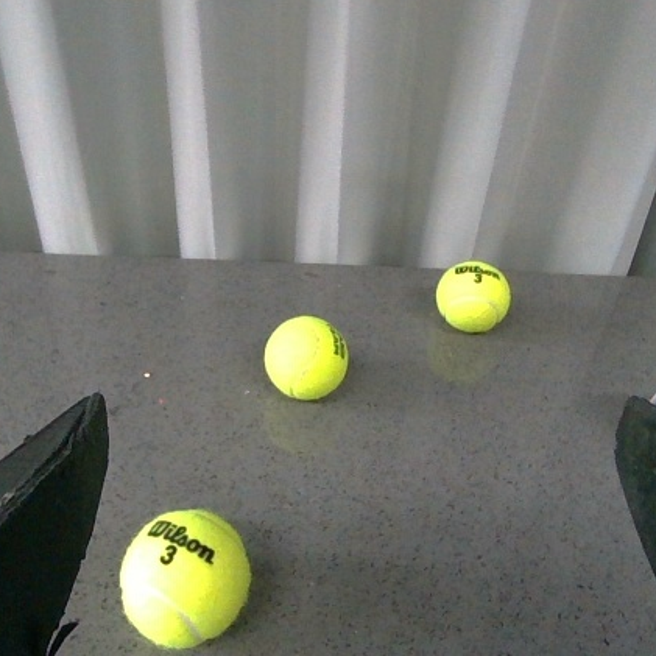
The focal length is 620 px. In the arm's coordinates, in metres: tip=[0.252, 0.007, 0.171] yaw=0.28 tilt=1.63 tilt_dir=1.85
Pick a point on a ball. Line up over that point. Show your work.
Ball: pixel (184, 569)
Where the gripper would land: below the picture
Gap right in the picture ≈ -0.059 m
Gap up in the picture ≈ 0.130 m
Picture right, in the arm's axes = (cos(yaw), sin(yaw)) = (cos(0.28), sin(0.28)) = (0.961, 0.276)
Picture up, in the arm's axes = (-sin(yaw), cos(yaw)) = (-0.276, 0.961)
Move = gap right · picture right + gap up · picture up = -0.059 · (0.961, 0.276) + 0.130 · (-0.276, 0.961) = (-0.093, 0.109) m
Goal = tip + move = (0.252, 0.007) + (-0.093, 0.109) = (0.159, 0.116) m
Length of the move = √((-0.093)² + 0.109²) = 0.143 m
Already lined up (within 0.02 m)? 0.143 ≥ 0.02, so no
